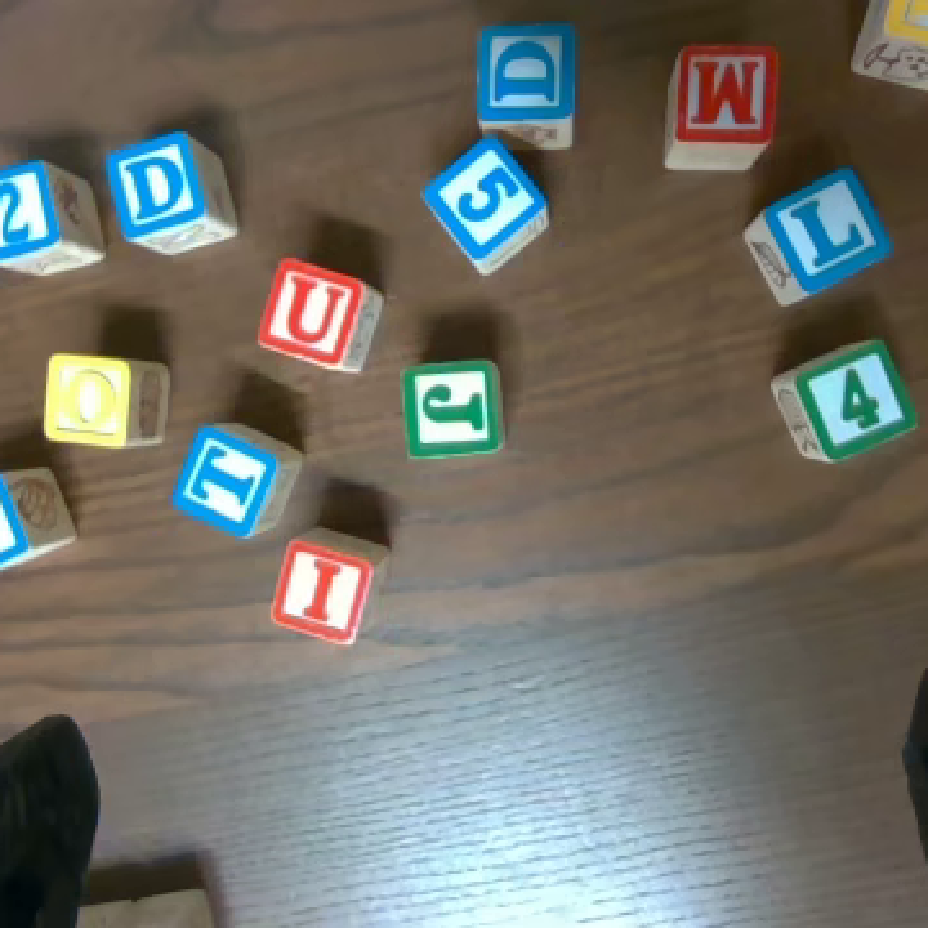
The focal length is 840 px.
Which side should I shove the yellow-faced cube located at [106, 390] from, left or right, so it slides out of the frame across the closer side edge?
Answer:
right
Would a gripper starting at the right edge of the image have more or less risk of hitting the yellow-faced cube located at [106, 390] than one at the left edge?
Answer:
less
